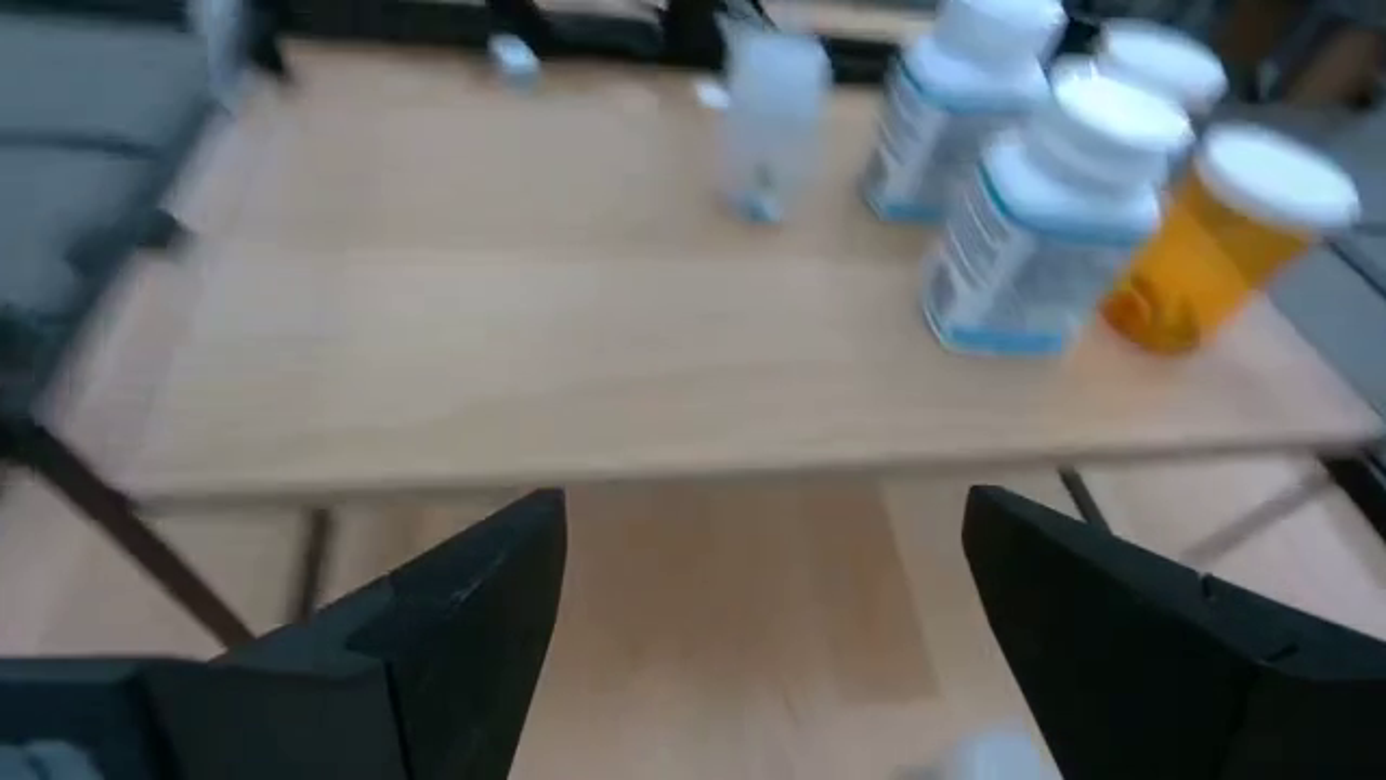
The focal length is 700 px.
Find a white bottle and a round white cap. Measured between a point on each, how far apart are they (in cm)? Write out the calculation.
White bottle: at (1055, 213), depth ≈ 19.3 cm
Round white cap: at (1263, 172), depth ≈ 20.8 cm
Offset across the image ≈ 7.3 cm
Depth offset = 20.8 - 19.3 = 1.5 cm
Straight-line distance = √(offset across the image² + depth offset²) = √(7.3² + 1.5²) = 7.5 cm
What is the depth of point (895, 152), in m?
0.262
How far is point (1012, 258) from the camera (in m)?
0.206
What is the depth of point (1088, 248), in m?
0.200
